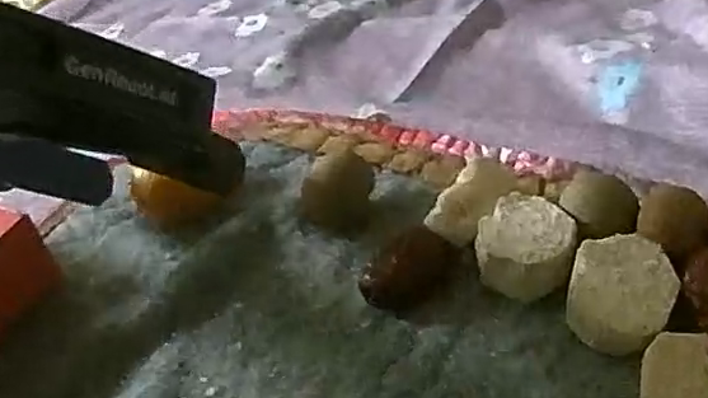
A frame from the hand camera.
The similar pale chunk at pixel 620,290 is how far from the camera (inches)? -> 7.8
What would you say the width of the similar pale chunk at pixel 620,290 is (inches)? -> 1.1
